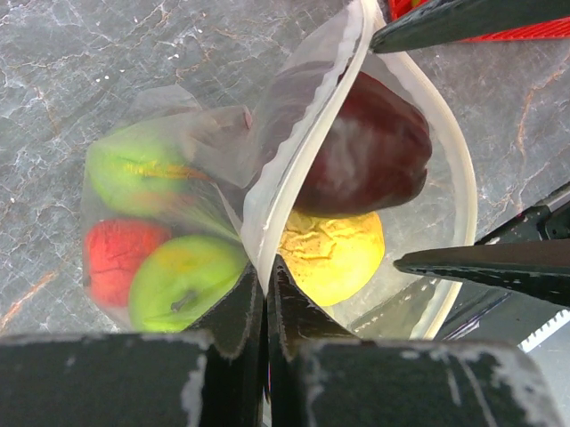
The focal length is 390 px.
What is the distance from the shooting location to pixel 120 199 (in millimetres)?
282

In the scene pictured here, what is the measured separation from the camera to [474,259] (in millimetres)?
134

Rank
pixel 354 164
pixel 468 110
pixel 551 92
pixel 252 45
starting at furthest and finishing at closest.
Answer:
pixel 551 92, pixel 468 110, pixel 252 45, pixel 354 164

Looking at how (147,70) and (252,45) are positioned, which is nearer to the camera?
(147,70)

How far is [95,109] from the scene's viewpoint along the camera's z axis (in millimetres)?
305

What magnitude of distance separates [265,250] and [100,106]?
259 millimetres

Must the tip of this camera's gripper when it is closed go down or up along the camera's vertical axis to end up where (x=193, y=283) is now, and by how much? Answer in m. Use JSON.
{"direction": "down", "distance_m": 0.020}

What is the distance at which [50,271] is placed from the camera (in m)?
0.291

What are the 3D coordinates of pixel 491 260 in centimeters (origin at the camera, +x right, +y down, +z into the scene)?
(6.9, 1.6, 13.0)

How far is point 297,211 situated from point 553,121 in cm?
41.5

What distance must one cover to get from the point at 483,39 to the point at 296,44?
218 mm

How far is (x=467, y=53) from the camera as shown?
0.417 metres

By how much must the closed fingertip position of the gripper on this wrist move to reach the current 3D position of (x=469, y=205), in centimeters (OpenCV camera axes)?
(10.0, -2.3, 4.8)

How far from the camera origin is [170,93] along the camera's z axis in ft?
1.060

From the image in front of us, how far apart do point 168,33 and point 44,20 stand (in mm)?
96

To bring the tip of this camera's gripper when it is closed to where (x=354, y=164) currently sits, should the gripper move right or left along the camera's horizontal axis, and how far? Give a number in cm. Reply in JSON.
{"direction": "right", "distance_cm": 3.6}

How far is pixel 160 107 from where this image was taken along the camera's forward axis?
31.9 cm

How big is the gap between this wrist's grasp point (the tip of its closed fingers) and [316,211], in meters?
0.042

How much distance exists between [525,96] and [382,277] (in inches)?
10.56

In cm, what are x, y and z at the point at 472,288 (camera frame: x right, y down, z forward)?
(19.5, 7.8, 40.5)

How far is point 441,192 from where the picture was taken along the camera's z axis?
40.0 centimetres

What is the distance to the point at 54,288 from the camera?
0.292 metres

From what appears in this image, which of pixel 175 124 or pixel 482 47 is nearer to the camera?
pixel 175 124

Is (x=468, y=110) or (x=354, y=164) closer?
(x=354, y=164)

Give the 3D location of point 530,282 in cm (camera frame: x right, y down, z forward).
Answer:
(7.5, 2.1, 12.0)

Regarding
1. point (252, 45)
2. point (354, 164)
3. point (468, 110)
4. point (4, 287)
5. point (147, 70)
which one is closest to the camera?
point (354, 164)

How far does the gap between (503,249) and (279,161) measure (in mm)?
88
